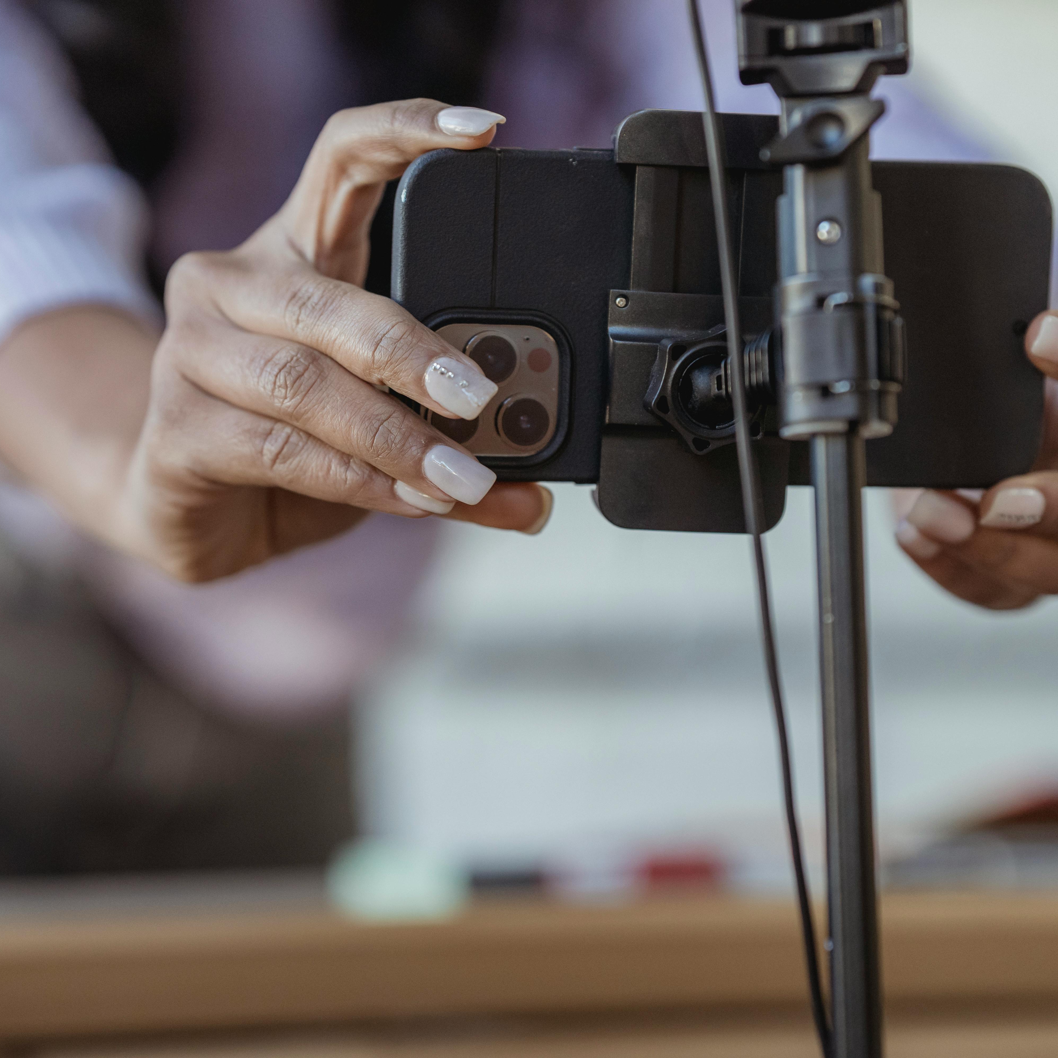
1. Is pixel x=926, y=247 less than 620 millimeters from the camera?
[a] No [b] Yes
[b] Yes
2. What depth does the camera see the black plastic mount @ x=684, y=337 at?
[a] 138 millimeters [b] 293 millimeters [c] 620 millimeters [d] 65 millimeters
[b] 293 millimeters
3. For this image, determine the depth of the black phone case.
[a] 300 millimeters [b] 646 millimeters
[a] 300 millimeters
4. For this image, determine the depth of pixel x=641, y=176.
[a] 505 millimeters [b] 96 millimeters [c] 167 millimeters [d] 291 millimeters
[d] 291 millimeters
5. the camera and pixel x=318, y=320 more than 640 millimeters apart?
[a] No [b] Yes
[a] No
6. Distance of pixel x=994, y=471 from the lens?
[a] 699 millimeters [b] 331 millimeters [c] 3115 millimeters [d] 1476 millimeters
[b] 331 millimeters
7. If I drew a straight line from the black plastic mount @ x=684, y=337 to the black phone case @ x=587, y=259, how long would it be?
[a] 30 millimeters [b] 7 millimeters [c] 4 millimeters [d] 15 millimeters
[a] 30 millimeters
8. Next, the distance between pixel x=641, y=176 and pixel x=318, y=320.
[a] 175 millimeters [b] 39 millimeters [c] 83 millimeters [d] 370 millimeters
[c] 83 millimeters
